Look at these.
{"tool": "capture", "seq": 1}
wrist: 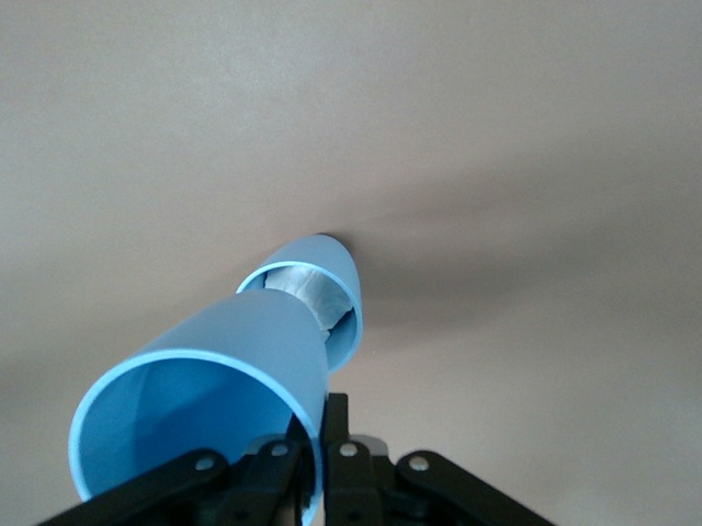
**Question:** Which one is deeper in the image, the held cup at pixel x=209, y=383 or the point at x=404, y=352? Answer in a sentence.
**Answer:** The point at x=404, y=352 is the farther one.

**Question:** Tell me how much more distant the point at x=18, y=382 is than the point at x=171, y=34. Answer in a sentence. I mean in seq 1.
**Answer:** That's about 108 millimetres.

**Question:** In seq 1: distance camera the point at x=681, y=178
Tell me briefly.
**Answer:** Depth: 312 millimetres.

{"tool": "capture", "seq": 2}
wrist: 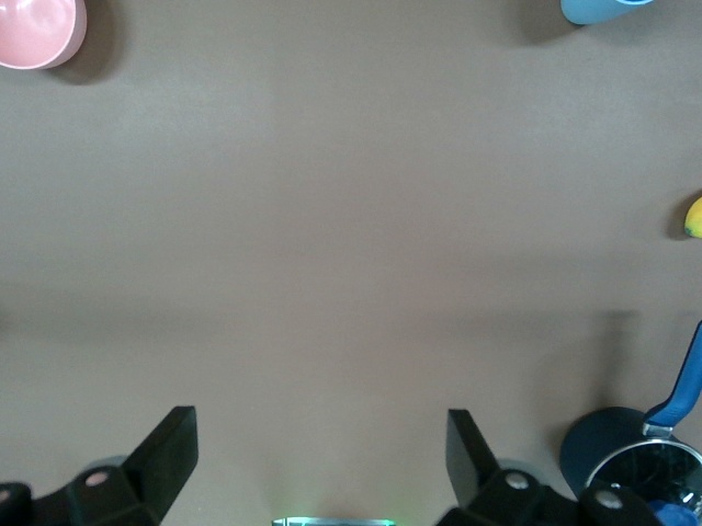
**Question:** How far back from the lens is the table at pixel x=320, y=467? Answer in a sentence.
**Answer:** It's about 645 millimetres away.

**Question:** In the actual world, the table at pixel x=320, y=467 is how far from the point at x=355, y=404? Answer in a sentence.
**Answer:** I get 121 millimetres.

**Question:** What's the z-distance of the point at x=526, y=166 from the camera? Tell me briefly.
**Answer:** About 531 millimetres.

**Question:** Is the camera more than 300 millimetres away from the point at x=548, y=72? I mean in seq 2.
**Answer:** Yes.

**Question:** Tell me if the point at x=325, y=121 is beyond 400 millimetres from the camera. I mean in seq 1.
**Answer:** No.

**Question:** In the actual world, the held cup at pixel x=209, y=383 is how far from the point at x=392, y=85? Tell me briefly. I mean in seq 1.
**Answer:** Somewhere around 233 millimetres.

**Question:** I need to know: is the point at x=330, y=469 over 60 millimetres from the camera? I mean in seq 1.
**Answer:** Yes.

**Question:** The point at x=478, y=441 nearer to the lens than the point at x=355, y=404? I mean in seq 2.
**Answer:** Yes.

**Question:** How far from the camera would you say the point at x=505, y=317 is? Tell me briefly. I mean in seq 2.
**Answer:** 580 millimetres or so.

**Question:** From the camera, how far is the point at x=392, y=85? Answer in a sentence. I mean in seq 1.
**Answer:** It's roughly 303 millimetres from the lens.

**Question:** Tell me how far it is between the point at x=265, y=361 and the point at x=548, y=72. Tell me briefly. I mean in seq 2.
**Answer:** 524 millimetres

